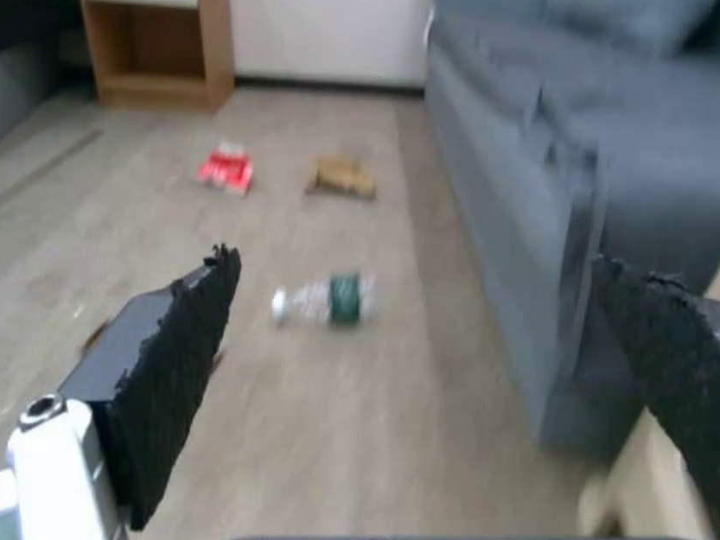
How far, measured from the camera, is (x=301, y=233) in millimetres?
960

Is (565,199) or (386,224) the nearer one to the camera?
(565,199)

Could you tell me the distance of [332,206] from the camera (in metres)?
1.06

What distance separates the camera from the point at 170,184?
1.11 metres

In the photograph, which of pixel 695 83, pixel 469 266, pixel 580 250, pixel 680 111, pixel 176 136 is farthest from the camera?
pixel 176 136

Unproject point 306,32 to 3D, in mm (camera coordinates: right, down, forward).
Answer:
(-222, -747, 1757)

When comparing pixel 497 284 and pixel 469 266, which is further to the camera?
pixel 469 266

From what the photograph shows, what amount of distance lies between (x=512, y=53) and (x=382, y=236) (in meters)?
0.40

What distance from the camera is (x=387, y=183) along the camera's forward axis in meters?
1.18

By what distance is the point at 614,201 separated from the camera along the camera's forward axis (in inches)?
14.98

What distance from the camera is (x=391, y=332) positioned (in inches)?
28.65

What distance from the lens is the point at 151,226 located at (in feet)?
3.12

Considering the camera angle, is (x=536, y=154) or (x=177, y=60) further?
(x=177, y=60)

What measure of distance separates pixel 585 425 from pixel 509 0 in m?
1.33

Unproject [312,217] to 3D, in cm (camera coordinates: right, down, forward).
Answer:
(-11.3, -9.5, 101.7)

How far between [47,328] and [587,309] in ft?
2.60

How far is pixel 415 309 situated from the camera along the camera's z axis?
0.77 m

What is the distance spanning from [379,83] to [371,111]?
0.21 meters

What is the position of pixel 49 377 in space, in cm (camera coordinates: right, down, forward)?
(-45.3, 11.8, 63.0)

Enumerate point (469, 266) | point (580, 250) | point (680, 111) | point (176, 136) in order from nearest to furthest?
1. point (580, 250)
2. point (680, 111)
3. point (469, 266)
4. point (176, 136)

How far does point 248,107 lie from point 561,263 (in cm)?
145.0

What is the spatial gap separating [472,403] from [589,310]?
242 millimetres

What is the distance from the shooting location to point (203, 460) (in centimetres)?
54.0
